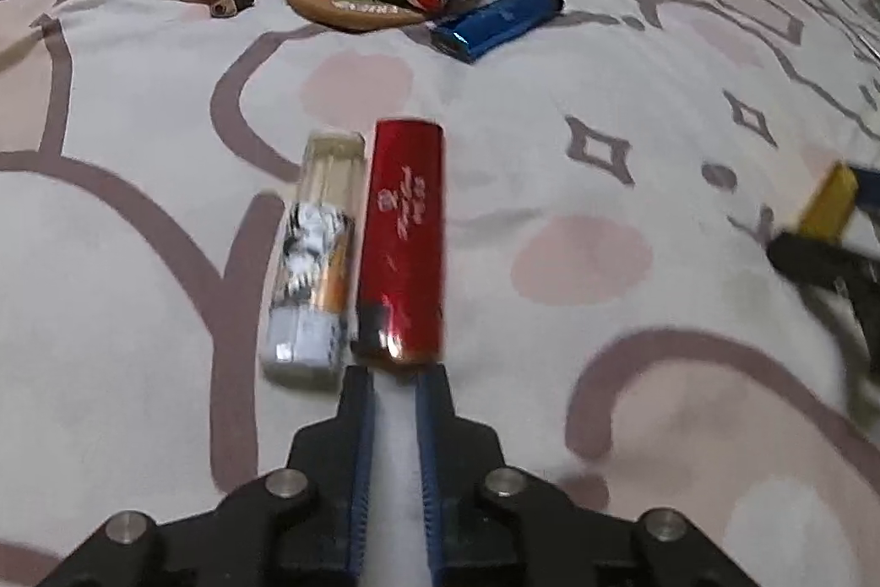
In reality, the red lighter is 2.1 centimeters wide.
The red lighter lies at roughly 13.8 centimeters from the camera.
